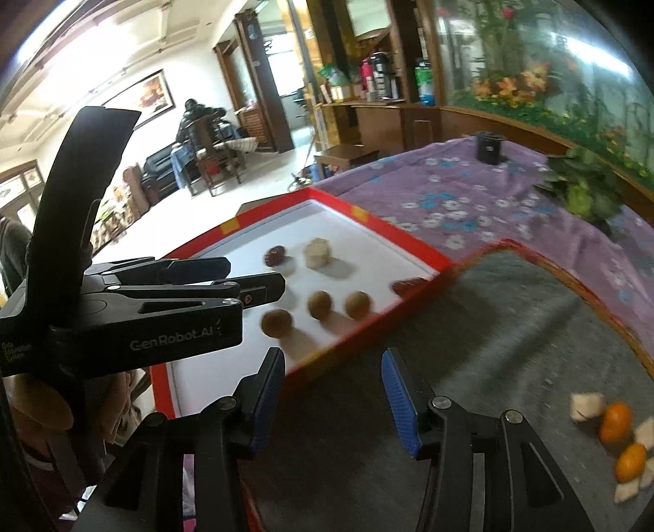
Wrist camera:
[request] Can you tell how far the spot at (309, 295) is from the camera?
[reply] about 22.5 centimeters
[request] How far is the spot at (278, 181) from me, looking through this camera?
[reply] about 239.4 centimeters
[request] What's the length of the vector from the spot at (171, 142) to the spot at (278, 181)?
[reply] about 288.2 centimeters
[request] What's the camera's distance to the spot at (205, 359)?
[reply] about 19.3 centimeters
